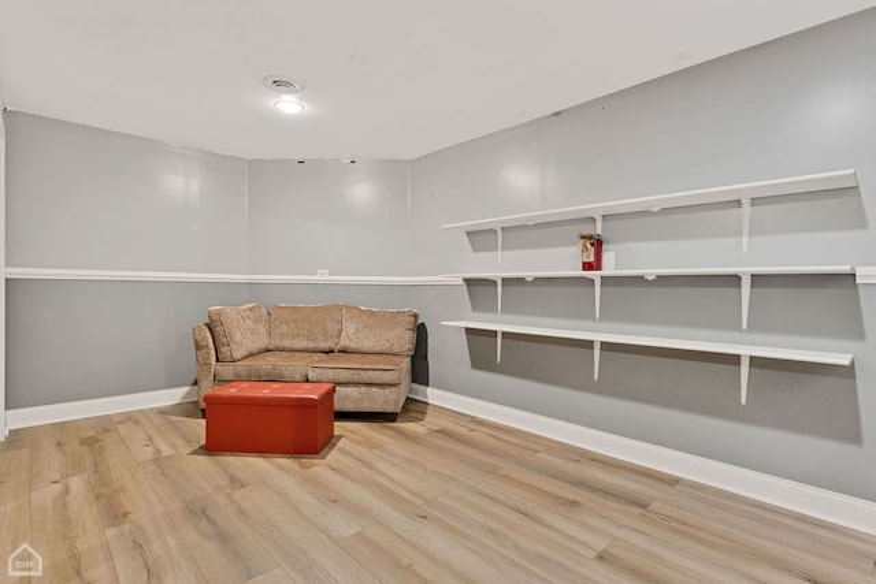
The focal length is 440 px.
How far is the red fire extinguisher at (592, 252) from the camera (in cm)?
284.8
